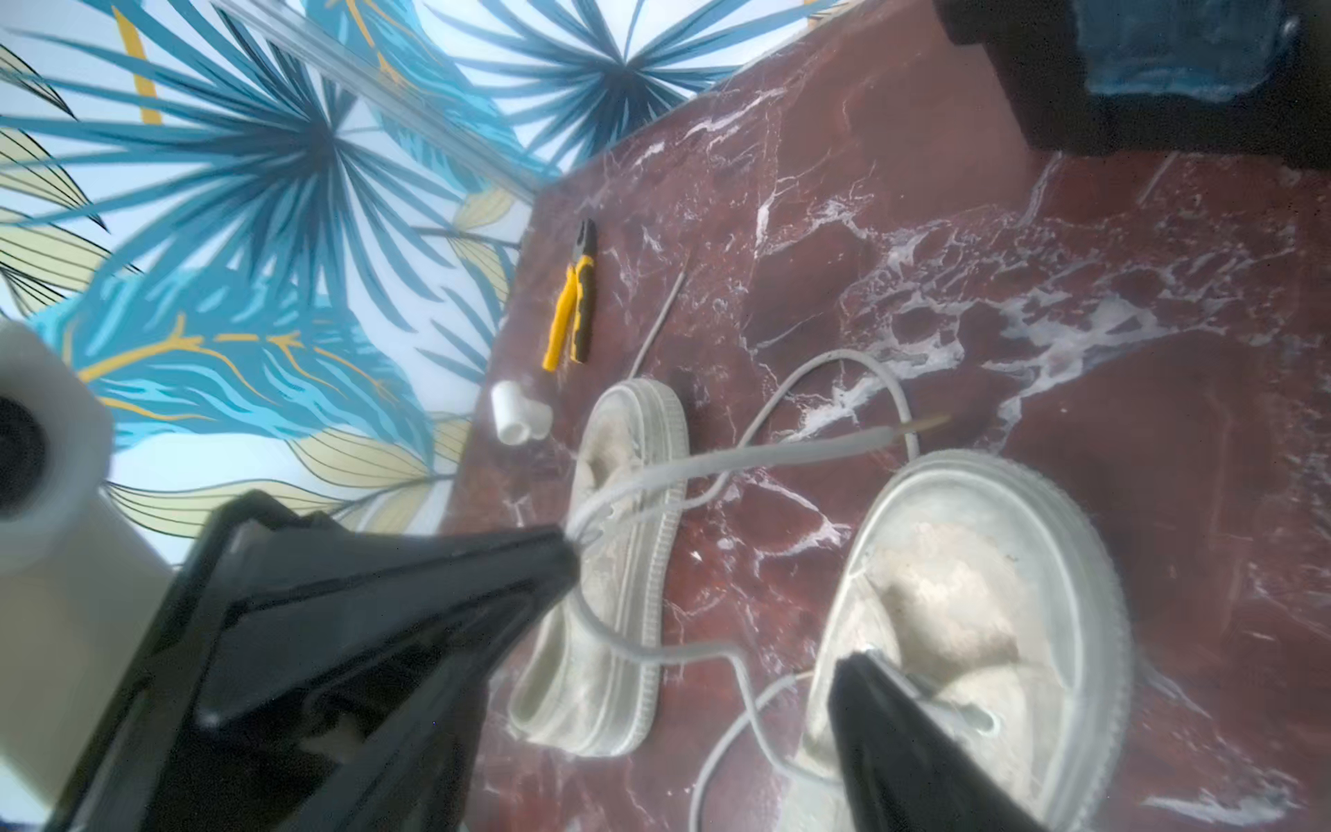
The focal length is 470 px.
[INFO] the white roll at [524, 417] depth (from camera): 49.4 cm.
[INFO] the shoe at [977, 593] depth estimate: 18.3 cm.
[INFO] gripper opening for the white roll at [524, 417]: 5.6 cm.
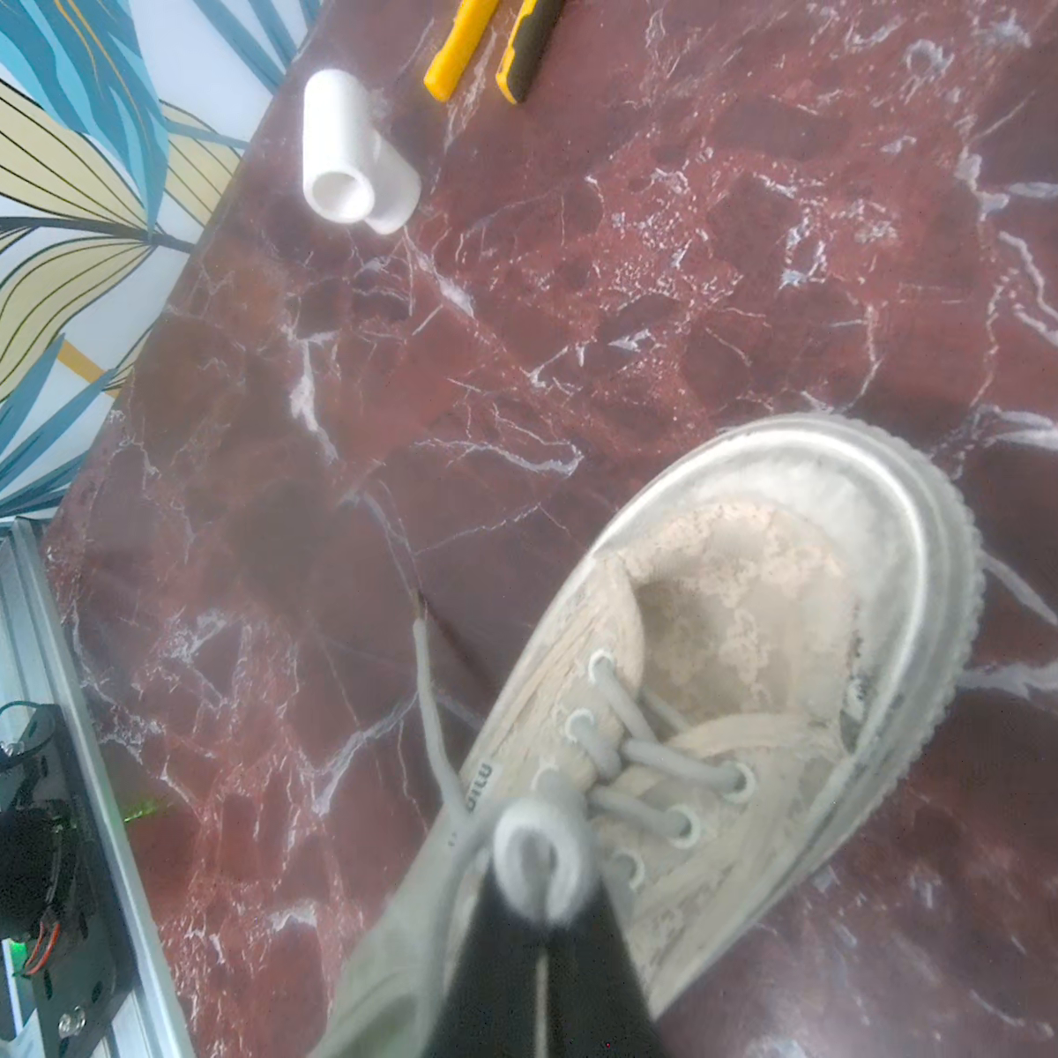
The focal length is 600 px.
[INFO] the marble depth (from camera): 17.3 cm.
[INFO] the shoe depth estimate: 15.5 cm.
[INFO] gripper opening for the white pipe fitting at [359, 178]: 4.7 cm.
